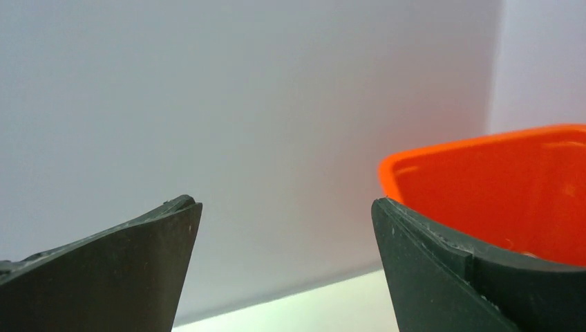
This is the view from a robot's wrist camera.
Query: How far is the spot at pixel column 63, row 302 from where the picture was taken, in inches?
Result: I'd say 2.4 inches.
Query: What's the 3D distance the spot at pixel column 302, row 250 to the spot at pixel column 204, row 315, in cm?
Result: It comes to 29.4 centimetres.
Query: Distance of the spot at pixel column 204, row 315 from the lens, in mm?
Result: Roughly 718 millimetres from the viewpoint.
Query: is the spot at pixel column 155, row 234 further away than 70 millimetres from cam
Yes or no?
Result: yes
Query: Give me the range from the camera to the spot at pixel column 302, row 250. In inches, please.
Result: It's about 26.3 inches away.
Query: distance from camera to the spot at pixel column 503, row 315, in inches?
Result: 2.4 inches, roughly.
